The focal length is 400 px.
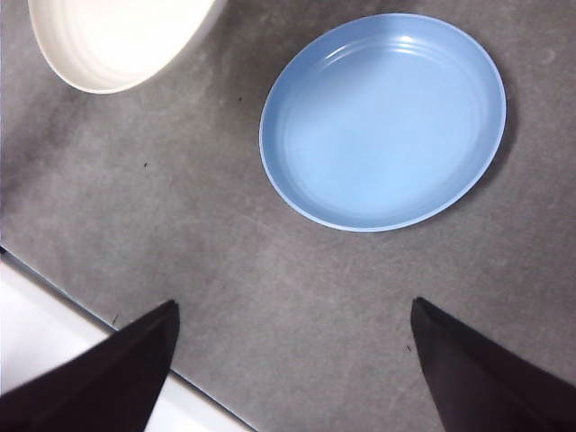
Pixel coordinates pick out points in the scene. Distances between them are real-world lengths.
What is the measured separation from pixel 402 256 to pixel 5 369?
1.316 feet

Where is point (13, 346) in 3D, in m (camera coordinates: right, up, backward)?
(-0.283, -0.133, -0.408)

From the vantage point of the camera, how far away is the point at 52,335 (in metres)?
0.398

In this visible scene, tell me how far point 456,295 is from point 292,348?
0.431 feet

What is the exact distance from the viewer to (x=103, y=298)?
39.4 cm

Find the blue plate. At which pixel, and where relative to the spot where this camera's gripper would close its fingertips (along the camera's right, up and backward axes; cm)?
[383, 122], offset (7.6, 11.0, -23.0)

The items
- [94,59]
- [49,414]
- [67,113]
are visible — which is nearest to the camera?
[49,414]

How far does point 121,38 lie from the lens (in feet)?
1.103

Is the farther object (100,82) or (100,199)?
(100,199)

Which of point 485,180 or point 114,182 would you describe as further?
point 114,182

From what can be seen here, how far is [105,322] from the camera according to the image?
0.385 meters

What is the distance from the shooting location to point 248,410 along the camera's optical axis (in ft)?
1.046

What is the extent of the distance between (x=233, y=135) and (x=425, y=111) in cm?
18.2

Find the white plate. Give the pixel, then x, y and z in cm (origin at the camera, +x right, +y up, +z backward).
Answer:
(117, 41), at (-14.6, 14.3, -33.6)

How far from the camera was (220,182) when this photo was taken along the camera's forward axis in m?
0.394

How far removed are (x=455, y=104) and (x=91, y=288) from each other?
37.7 cm

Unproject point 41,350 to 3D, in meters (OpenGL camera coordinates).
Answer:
(-0.246, -0.132, -0.396)

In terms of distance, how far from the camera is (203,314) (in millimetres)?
357

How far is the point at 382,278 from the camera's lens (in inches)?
12.51
